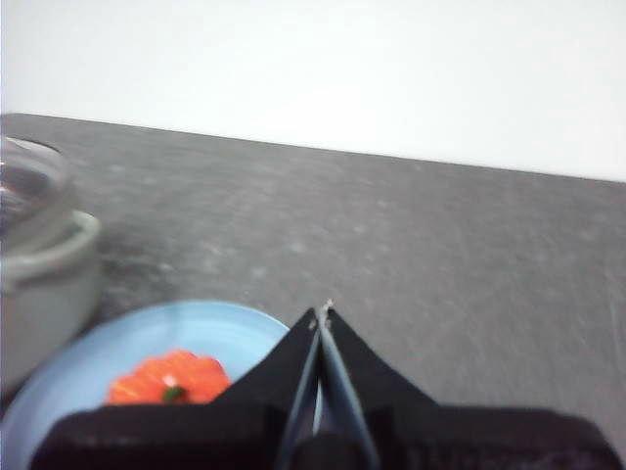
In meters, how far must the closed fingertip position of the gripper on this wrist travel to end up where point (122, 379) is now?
0.192

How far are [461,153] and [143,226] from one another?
0.514 m

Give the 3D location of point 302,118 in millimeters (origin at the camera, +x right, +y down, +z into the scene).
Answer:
(-33, -207, 793)

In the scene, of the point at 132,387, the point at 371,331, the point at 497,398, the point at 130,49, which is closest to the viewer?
the point at 132,387

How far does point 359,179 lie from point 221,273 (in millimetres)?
301

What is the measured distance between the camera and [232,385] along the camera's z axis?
0.085 metres

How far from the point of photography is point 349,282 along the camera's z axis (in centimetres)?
45.6

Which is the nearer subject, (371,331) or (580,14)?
(371,331)

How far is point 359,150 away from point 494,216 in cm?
29.3

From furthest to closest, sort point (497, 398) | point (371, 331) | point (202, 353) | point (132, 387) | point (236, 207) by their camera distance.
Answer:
point (236, 207) → point (371, 331) → point (202, 353) → point (497, 398) → point (132, 387)

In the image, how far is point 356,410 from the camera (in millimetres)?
77

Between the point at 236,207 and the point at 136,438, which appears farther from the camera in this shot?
the point at 236,207

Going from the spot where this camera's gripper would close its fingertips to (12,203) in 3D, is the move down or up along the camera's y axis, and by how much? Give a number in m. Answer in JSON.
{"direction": "up", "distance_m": 0.053}

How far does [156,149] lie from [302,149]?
0.254m

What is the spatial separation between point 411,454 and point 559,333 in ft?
1.329

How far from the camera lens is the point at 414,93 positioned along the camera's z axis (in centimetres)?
71.9

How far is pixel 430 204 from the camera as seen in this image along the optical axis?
0.611 meters

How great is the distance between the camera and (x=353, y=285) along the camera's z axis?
0.451 m

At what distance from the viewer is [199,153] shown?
2.498 ft

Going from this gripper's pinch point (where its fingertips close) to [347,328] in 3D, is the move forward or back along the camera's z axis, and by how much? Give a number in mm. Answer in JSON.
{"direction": "back", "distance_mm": 24}

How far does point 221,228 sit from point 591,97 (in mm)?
563

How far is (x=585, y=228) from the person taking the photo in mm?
560

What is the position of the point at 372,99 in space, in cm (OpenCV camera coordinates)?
(8.6, -22.6, 74.3)

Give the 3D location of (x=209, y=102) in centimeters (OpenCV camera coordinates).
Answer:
(-20.7, -24.5, 82.5)

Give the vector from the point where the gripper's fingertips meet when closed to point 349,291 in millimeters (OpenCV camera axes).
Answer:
(29, 32, 309)

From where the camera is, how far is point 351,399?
8.1 cm

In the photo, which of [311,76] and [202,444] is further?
[311,76]
